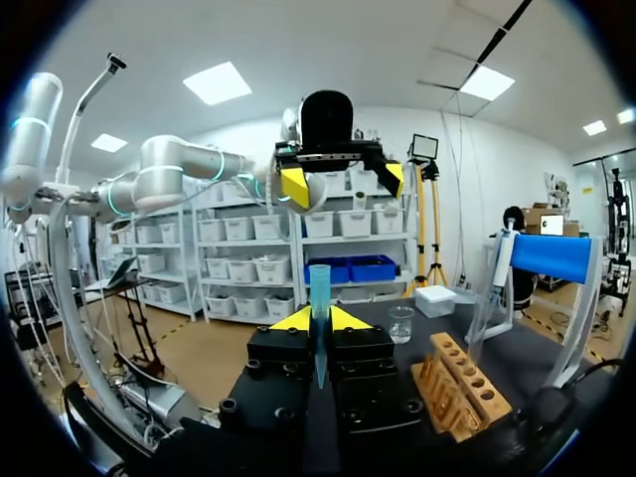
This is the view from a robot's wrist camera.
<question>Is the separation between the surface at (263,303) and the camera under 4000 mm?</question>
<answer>Yep</answer>
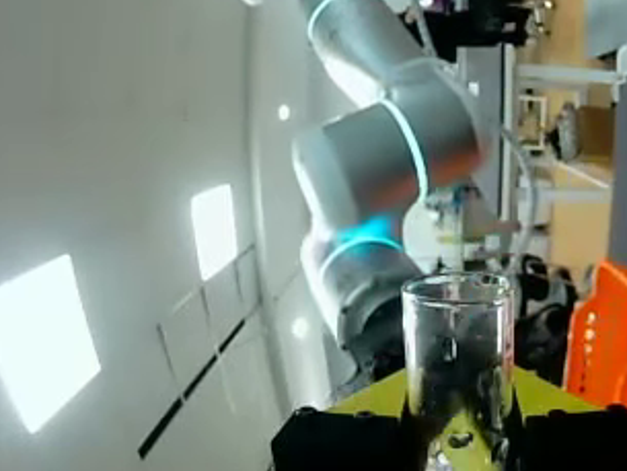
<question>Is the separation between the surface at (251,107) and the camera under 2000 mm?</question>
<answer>Nope</answer>
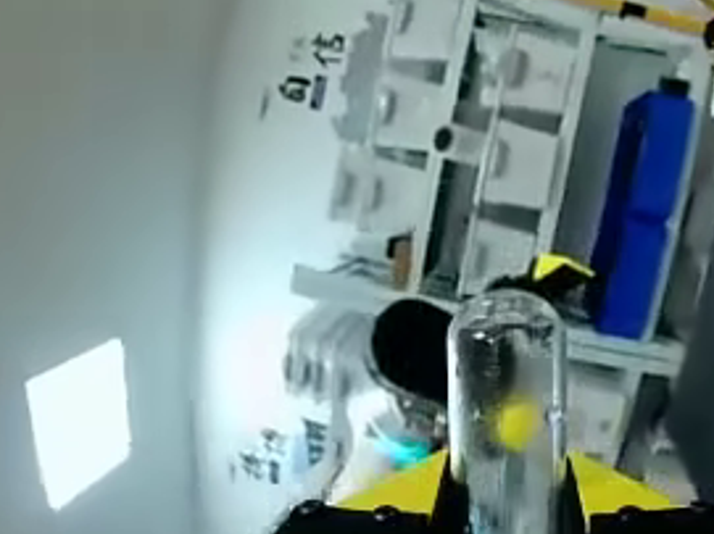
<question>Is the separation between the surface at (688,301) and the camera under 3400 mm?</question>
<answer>Yep</answer>
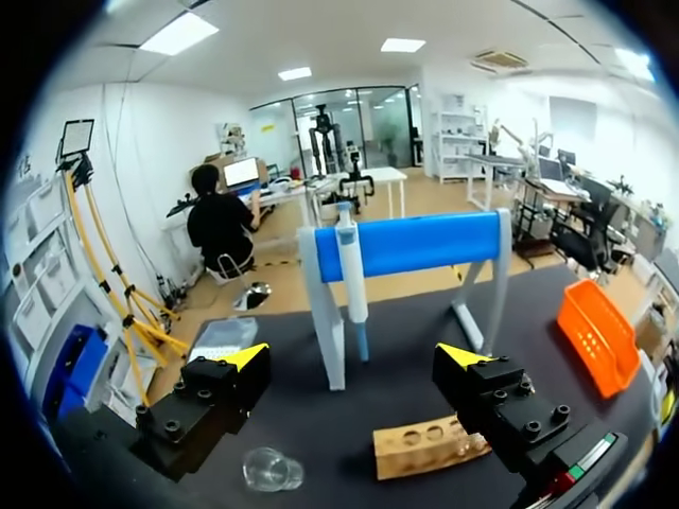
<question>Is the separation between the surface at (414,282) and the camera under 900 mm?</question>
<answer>Nope</answer>
